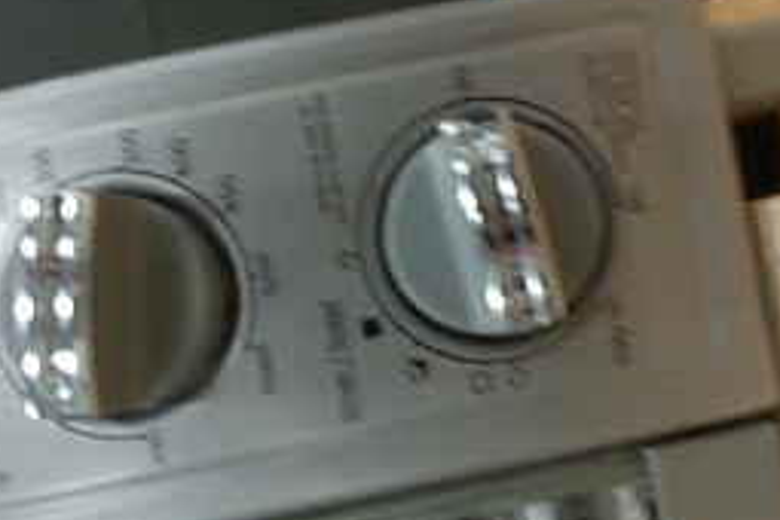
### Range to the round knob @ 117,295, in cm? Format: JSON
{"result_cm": 13.7}

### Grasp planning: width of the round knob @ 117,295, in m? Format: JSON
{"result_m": 0.036}

